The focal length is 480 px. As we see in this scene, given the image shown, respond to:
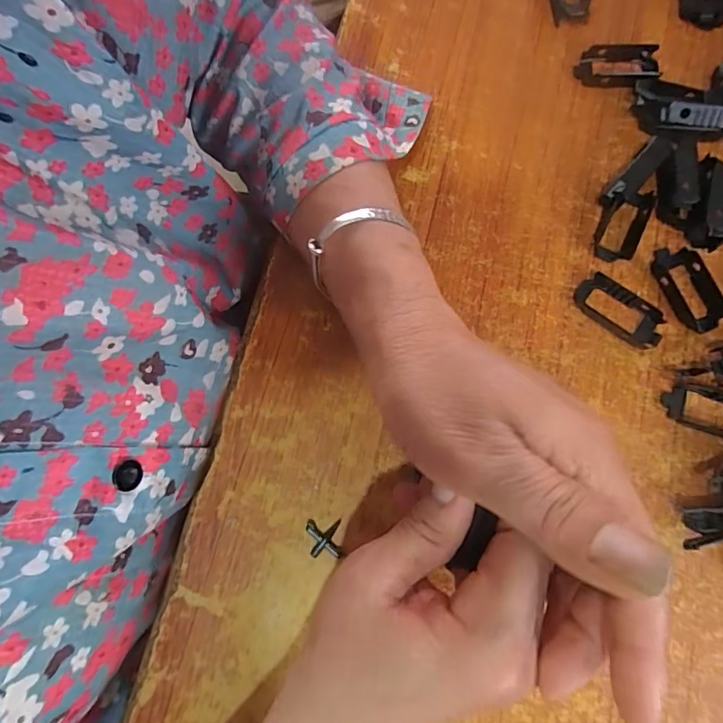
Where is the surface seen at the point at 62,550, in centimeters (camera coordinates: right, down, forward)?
(-10.2, 6.3, 18.1)

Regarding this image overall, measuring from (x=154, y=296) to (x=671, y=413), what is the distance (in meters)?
0.265

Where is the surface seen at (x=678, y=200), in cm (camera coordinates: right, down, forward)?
(17.6, -9.0, 24.7)

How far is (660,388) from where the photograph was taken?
257 mm

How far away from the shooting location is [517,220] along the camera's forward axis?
0.275m

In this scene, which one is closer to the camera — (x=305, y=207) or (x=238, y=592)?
(x=305, y=207)

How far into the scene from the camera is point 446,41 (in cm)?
29.1

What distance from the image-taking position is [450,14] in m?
0.294

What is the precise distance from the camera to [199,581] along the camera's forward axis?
266 millimetres

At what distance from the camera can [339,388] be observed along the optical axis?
0.893 ft

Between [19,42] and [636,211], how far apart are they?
0.968 ft

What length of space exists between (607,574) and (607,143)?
25.5cm

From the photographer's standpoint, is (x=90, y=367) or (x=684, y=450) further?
(x=684, y=450)

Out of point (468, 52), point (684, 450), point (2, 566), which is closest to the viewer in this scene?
point (2, 566)

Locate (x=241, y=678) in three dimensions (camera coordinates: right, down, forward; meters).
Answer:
(-0.057, 0.153, 0.258)

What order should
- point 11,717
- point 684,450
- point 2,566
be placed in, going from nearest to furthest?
point 2,566
point 11,717
point 684,450

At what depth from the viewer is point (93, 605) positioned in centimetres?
21.0

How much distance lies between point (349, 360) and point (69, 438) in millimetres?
134

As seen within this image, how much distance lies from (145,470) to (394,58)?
0.278 meters

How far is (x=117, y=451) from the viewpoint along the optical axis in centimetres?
20.8

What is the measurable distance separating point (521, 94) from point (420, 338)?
0.210 m

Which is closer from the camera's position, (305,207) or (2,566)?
(2,566)

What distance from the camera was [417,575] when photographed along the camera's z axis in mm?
189
